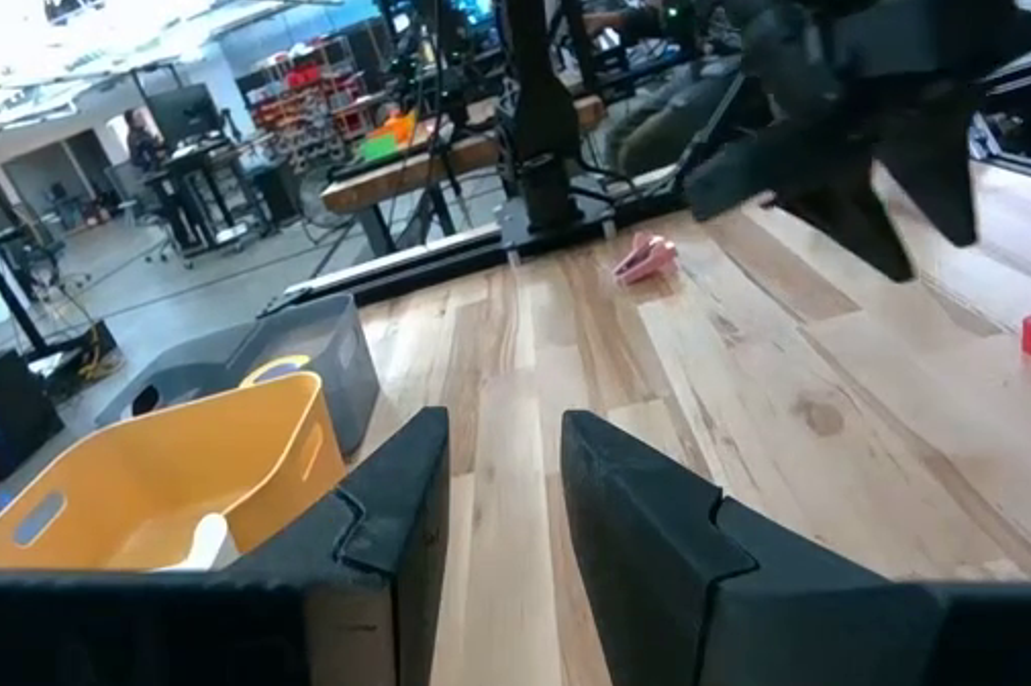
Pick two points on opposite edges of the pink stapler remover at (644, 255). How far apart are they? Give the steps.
True size ≈ 4.8 cm
Opposite edges: (621, 262), (674, 247)
Size in the image = √((674 - 621)² + (262 - 247)²) = 55 px
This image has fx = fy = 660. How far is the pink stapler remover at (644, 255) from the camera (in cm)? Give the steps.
Distance from the camera = focal length × true size / size in the image = 660 × 4.8 / 55 = 57.6 cm
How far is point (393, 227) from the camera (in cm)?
192.8
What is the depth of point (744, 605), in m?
0.052
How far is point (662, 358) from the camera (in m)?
0.465
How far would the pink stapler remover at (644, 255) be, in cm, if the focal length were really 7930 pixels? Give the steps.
Distance from the camera = focal length × true size / size in the image = 7930 × 4.8 / 55 = 692.1 cm
